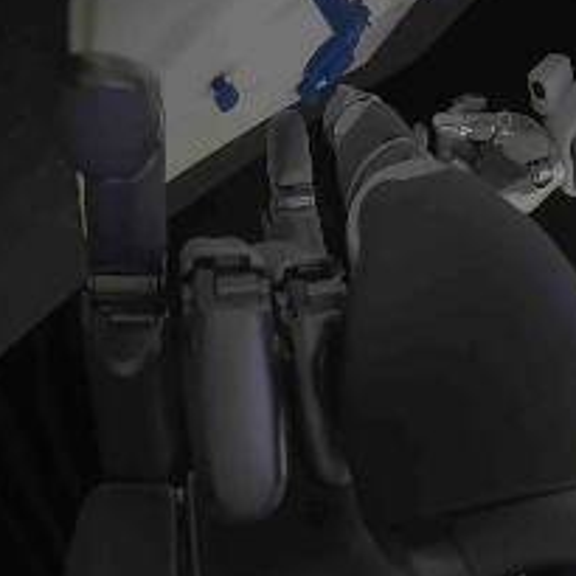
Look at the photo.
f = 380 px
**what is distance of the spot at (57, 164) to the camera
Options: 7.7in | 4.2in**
7.7in

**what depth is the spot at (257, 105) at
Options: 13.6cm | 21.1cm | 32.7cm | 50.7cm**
32.7cm

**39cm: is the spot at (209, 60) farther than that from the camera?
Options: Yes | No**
No

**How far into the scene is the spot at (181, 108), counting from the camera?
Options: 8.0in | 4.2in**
8.0in

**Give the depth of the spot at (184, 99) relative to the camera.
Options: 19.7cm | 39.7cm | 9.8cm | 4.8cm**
19.7cm

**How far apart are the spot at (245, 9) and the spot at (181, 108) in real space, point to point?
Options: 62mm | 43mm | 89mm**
62mm

